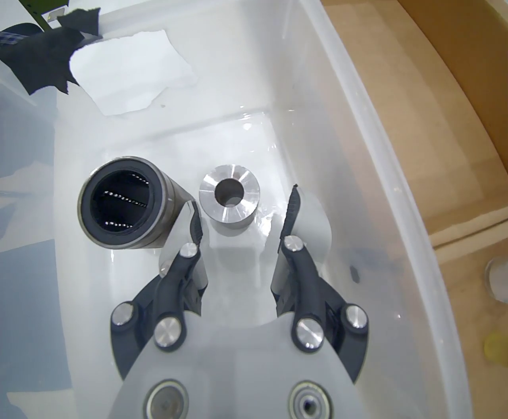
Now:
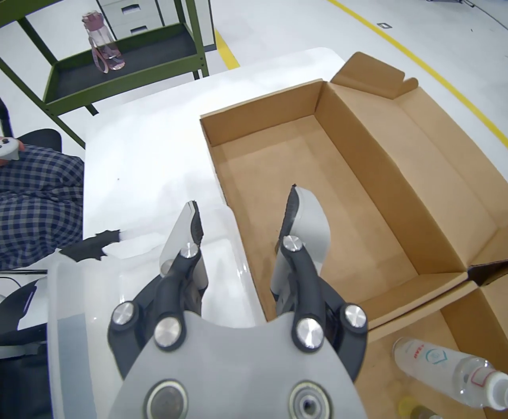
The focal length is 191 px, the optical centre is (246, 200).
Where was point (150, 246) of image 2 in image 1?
[151, 87]
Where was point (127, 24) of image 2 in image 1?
out of view
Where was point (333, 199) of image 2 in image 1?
[414, 79]
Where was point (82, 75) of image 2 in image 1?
out of view
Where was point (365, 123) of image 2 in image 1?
out of view
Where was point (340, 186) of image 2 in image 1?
[423, 65]
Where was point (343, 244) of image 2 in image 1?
[430, 134]
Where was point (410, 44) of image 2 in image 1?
out of view
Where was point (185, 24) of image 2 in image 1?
out of view
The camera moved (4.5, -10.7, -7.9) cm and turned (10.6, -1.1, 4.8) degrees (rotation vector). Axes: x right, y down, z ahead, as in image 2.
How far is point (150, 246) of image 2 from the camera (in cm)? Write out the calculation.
Same point in image 1: (151, 87)
Lens distortion: small
With the camera's turn undone = (151, 87) rotated by (-10.6, 1.1, -4.8) degrees = (156, 138)
Shift in y = 138 - 246 = -108 px
Pixels from centre = 138 - 200 = -62 px
Depth = (focal length * move down - pixels from centre * move ahead) / shift = (191 * (-10.7) - (-62) * (-7.9)) / (-108) = (-2043.7 - 489.8) / (-108) = -2533.5 / (-108) = 23.5 cm
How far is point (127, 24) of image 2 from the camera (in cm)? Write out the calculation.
Same point in image 1: out of view, so can't triangulate
Depth by eye ≈ 129.1 cm
